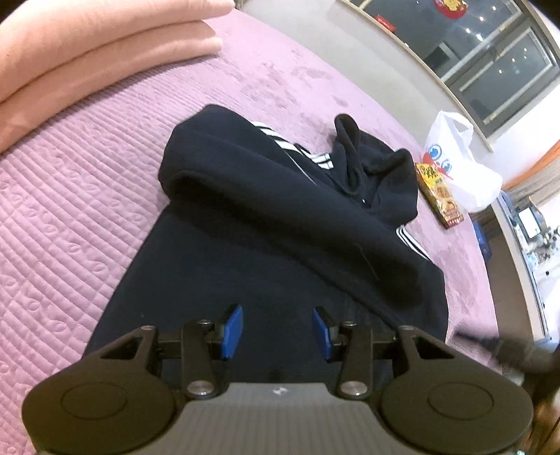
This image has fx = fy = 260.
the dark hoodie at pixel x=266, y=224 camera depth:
28.4 cm.
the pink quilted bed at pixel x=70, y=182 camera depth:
20.7 cm.
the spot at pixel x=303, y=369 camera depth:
23.1 cm.
